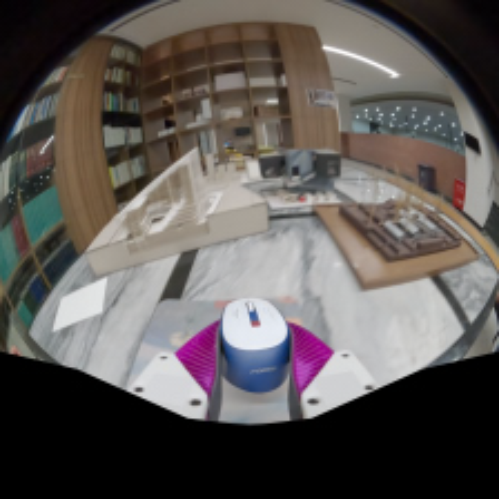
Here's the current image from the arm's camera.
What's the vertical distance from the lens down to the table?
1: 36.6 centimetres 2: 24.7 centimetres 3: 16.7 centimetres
2
